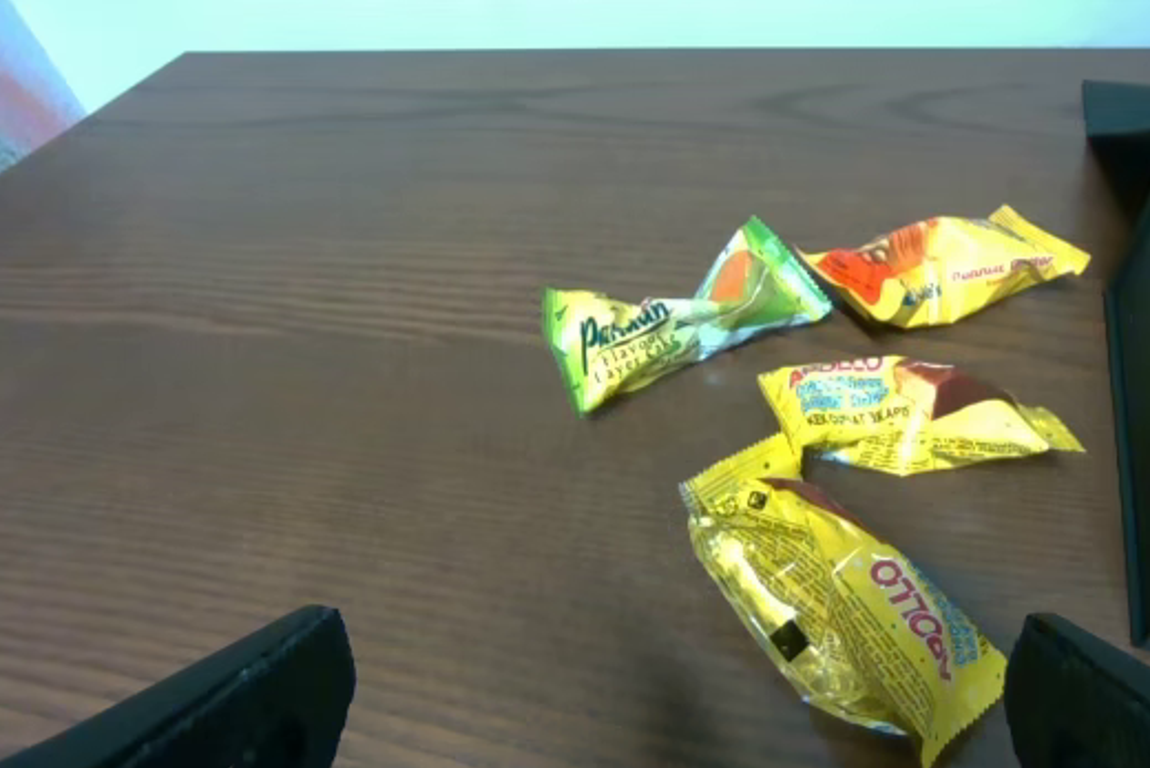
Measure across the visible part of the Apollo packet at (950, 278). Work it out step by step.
Real size ~ 4.6 cm
Edges: (935, 217), (961, 318)
Size in the image = sqrt((961 - 935)**2 + (318 - 217)**2) = 104 px
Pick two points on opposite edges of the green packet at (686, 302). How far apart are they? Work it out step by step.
Real size ~ 11.3 cm
Edges: (555, 355), (795, 259)
Size in the image = sqrt((795 - 555)**2 + (355 - 259)**2) = 258 px
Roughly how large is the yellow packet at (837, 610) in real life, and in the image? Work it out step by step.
Real size ~ 10.4 cm
Edges: (702, 475), (958, 731)
Size in the image = sqrt((958 - 702)**2 + (731 - 475)**2) = 362 px
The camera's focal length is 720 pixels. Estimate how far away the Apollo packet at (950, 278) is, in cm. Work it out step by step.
Depth = focal length * real size / size in the image = 720 * 4.6 / 104 = 31.8 cm
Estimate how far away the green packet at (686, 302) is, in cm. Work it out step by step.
Depth = focal length * real size / size in the image = 720 * 11.3 / 258 = 31.5 cm
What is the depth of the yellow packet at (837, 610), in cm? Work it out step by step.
Depth = focal length * real size / size in the image = 720 * 10.4 / 362 = 20.7 cm
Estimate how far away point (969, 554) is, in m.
0.247
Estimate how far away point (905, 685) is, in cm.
19.4
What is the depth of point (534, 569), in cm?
25.4
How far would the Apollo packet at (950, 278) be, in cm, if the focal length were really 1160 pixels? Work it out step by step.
Depth = focal length * real size / size in the image = 1160 * 4.6 / 104 = 51.3 cm
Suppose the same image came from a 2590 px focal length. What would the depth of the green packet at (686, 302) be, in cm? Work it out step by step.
Depth = focal length * real size / size in the image = 2590 * 11.3 / 258 = 113.4 cm
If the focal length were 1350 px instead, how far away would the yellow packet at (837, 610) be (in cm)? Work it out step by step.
Depth = focal length * real size / size in the image = 1350 * 10.4 / 362 = 38.8 cm
